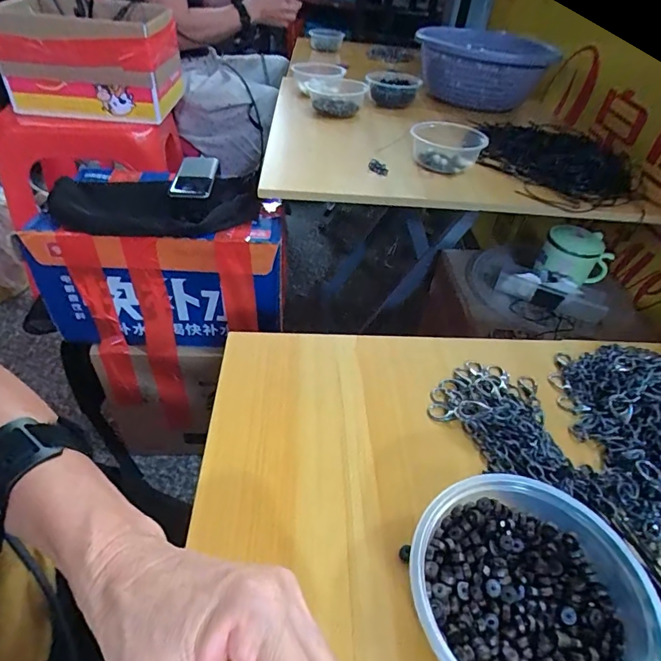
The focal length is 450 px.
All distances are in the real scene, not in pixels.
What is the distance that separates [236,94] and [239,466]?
112.0cm

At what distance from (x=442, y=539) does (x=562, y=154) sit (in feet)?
2.122

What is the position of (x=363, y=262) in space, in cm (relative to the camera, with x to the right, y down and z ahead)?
(10.5, -21.4, 141.3)

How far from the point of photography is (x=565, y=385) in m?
0.362

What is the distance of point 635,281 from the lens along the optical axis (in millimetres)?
699

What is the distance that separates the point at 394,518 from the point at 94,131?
0.951 metres

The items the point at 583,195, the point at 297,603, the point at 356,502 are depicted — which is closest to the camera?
the point at 297,603

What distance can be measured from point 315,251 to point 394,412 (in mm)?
1130

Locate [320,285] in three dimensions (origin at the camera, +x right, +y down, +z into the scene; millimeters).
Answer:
(-28, -128, 1260)

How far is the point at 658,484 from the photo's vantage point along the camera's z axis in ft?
0.945

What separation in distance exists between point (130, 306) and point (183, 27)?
75.5cm

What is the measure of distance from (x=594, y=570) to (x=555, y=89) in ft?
3.211

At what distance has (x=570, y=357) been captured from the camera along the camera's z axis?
0.385 meters

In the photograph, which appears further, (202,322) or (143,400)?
(143,400)

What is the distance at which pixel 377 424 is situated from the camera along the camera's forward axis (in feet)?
1.083

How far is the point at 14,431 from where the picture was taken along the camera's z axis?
25.6cm

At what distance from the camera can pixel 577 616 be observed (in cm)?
22.2

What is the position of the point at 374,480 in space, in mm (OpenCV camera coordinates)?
(29, 99, 295)

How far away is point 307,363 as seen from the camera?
14.51 inches

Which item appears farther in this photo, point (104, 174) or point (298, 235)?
point (298, 235)

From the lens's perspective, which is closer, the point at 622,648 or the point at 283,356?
the point at 622,648

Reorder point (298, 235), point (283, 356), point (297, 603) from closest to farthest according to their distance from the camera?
1. point (297, 603)
2. point (283, 356)
3. point (298, 235)

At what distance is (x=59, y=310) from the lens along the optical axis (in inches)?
25.12
